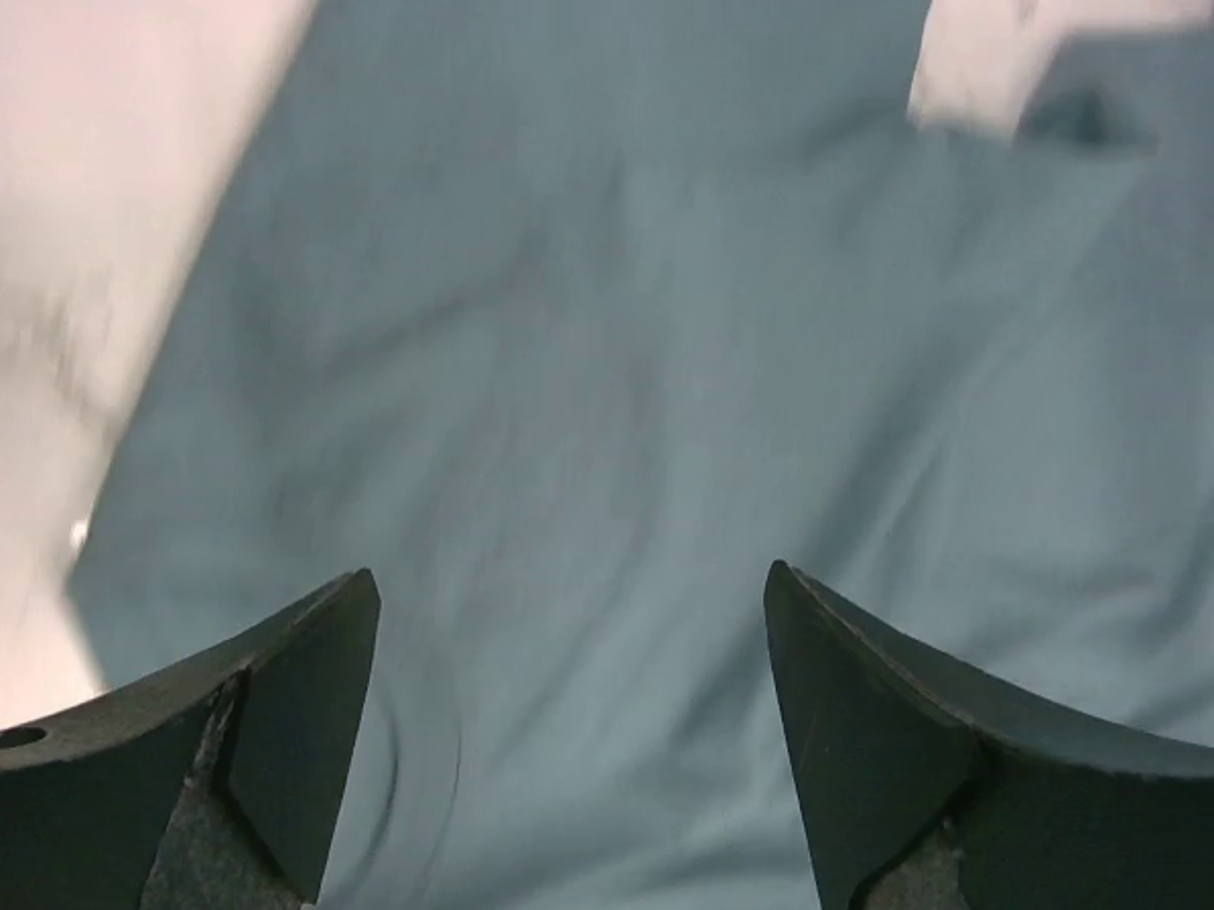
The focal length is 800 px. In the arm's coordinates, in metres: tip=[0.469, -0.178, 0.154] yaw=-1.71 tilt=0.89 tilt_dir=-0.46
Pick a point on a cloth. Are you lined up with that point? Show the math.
Cloth: at (589, 309)
Where the gripper would land if lowered straight down: (426, 528)
Error right in the image ≈ 0.060 m
Error up in the image ≈ 0.078 m
Image right, in the arm's axes = (cos(yaw), sin(yaw)) = (cos(-1.71), sin(-1.71)) = (-0.139, -0.990)
Image up, in the arm's axes = (-sin(yaw), cos(yaw)) = (0.990, -0.139)
Move = error right * image right + error up * image up = 0.060 * (-0.139, -0.990) + 0.078 * (0.990, -0.139) = (0.069, -0.070) m
Target = tip + move = (0.469, -0.178) + (0.069, -0.070) = (0.538, -0.248) m
Length of the move = sqrt(0.069^2 + (-0.070)^2) = 0.098 m
Lined up (within 0.02 m)? 0.098 >= 0.02, so no
